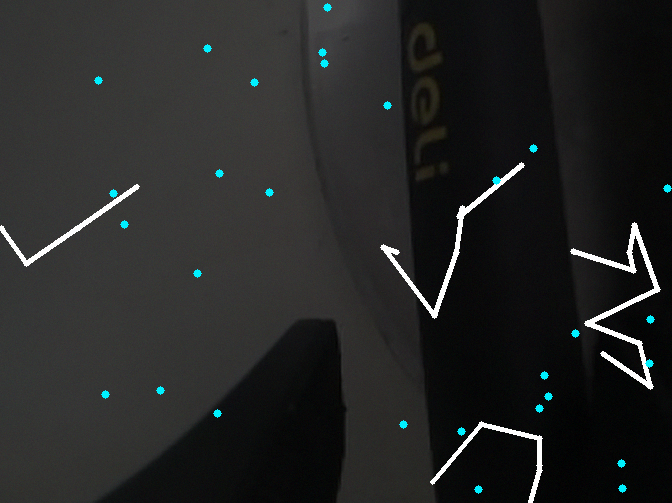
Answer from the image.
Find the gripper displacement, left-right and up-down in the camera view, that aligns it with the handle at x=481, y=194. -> 0.2 cm to the right and 2.6 cm up in the end effector's frame.
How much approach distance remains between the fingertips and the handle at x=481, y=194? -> Looks like 0.7 cm.
